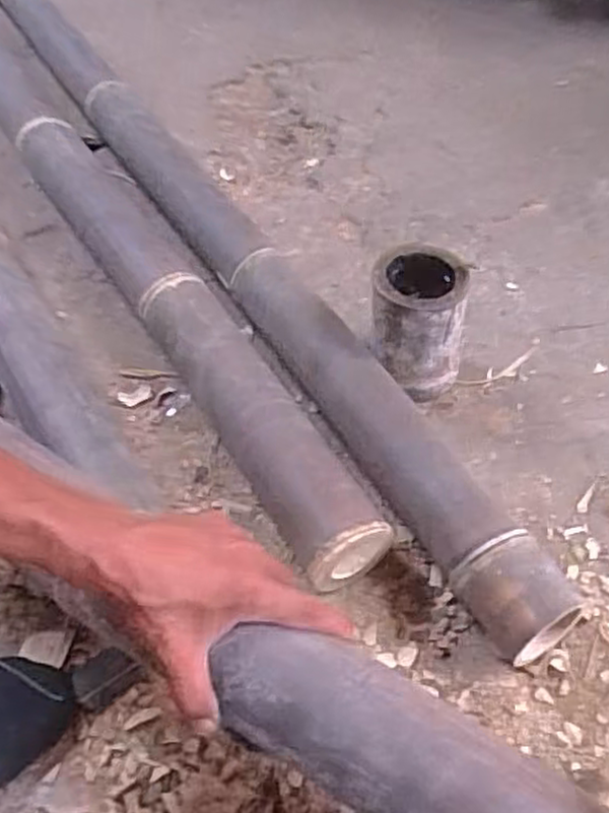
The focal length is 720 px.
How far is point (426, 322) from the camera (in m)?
0.711
